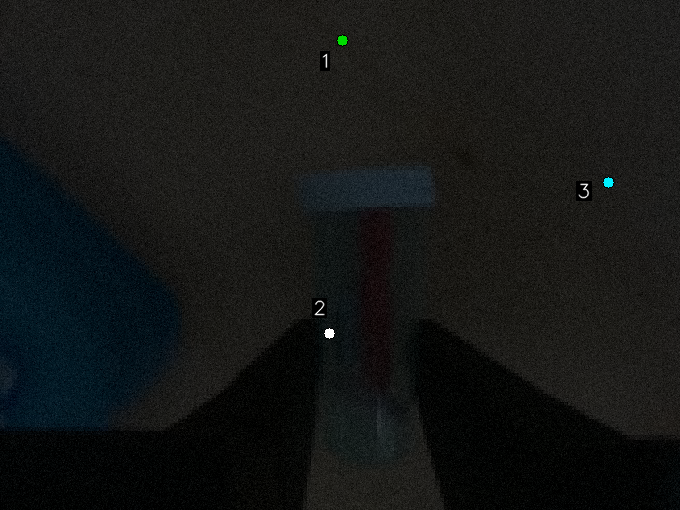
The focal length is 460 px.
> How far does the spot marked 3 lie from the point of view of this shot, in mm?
111 mm.
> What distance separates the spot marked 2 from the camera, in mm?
107 mm.
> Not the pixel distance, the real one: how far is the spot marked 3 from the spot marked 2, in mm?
75 mm.
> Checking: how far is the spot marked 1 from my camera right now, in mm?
113 mm.
